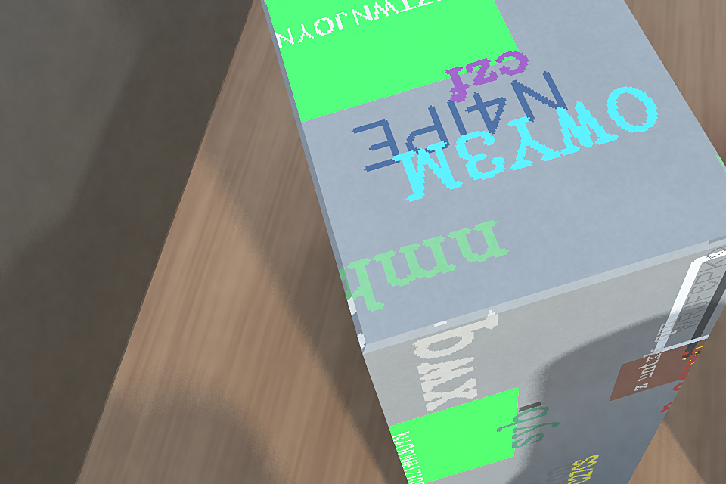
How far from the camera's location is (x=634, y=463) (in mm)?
204

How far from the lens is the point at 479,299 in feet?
0.357

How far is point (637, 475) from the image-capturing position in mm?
318

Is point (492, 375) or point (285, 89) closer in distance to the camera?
point (492, 375)

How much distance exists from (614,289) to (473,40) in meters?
0.045

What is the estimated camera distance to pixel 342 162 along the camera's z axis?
0.122 meters

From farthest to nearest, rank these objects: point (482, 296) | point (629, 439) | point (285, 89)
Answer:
point (285, 89) → point (629, 439) → point (482, 296)

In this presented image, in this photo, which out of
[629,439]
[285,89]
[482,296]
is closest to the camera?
[482,296]

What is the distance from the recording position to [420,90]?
0.127 metres

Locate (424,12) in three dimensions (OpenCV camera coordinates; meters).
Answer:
(0.010, -0.037, 0.135)

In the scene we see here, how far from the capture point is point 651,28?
0.423 meters

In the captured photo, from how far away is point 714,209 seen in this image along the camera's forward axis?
111mm

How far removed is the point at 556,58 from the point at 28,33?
43.5 cm

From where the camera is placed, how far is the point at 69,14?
526 millimetres

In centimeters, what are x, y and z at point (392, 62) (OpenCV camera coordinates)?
(0.4, -2.8, 13.0)

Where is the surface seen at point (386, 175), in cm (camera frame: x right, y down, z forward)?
(0.3, -1.0, 12.0)

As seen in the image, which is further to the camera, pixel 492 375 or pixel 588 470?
pixel 588 470

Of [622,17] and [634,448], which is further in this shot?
[634,448]

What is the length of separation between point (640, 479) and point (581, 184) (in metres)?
0.236

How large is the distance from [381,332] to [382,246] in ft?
0.042

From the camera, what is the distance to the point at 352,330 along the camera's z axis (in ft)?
1.193

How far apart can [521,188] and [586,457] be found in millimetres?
93

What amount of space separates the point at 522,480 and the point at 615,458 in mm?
23
